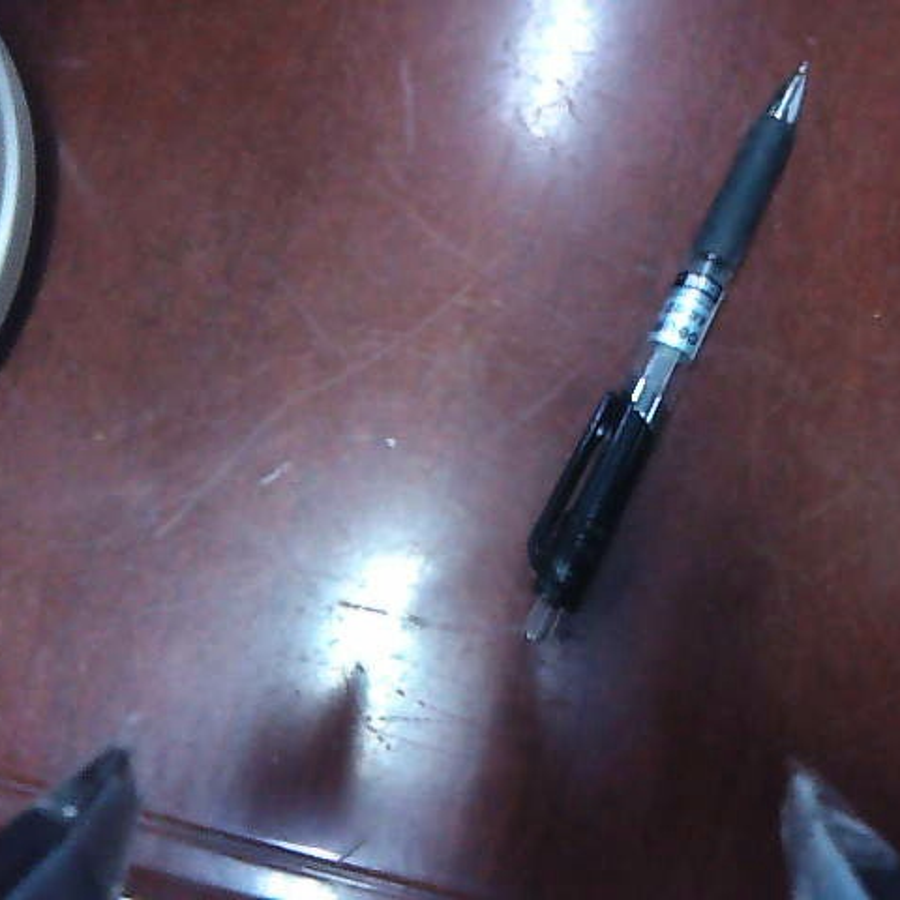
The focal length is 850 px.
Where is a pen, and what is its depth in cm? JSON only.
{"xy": [574, 525], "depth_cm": 18.3}
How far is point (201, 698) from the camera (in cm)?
17.9
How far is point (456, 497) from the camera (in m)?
0.188
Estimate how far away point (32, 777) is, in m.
0.176
